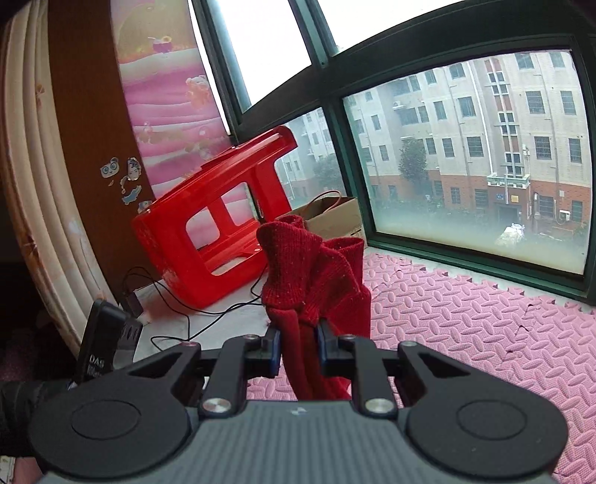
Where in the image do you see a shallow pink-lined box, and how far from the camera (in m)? This photo doesn't show any shallow pink-lined box.
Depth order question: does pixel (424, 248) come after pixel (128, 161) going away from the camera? nope
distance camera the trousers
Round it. I don't see any trousers in this image.
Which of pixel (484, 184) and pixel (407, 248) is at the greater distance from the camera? Pixel (407, 248) is farther.
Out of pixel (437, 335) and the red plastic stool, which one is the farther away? The red plastic stool lies farther out.
